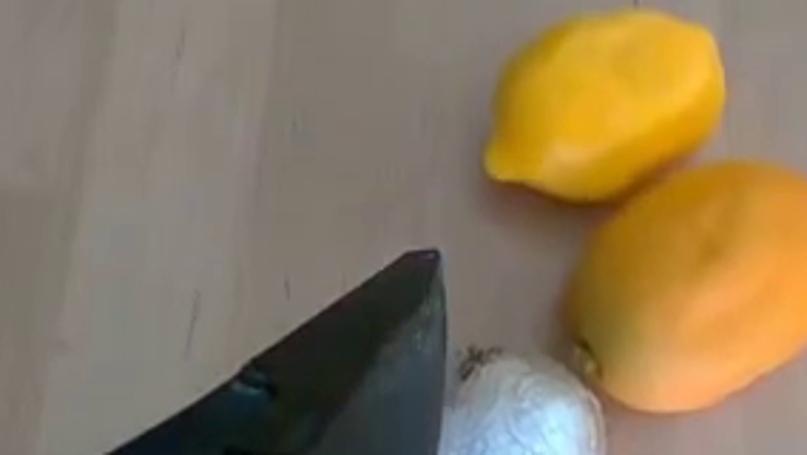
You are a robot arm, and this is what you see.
Query: After exchanging the two side halves of this picture, would the left half contain the yellow lemon?
Options: yes | no
Result: yes
Query: Of the two sideways gaps around the orange fruit at <708, 280>, is the gap to the left border the larger one?
Options: no | yes
Result: yes
Query: Turn the image a quarter turn counterclockwise. Which of the yellow lemon or the orange fruit at <708, 280> would then be further right?
Options: the yellow lemon | the orange fruit
Result: the orange fruit
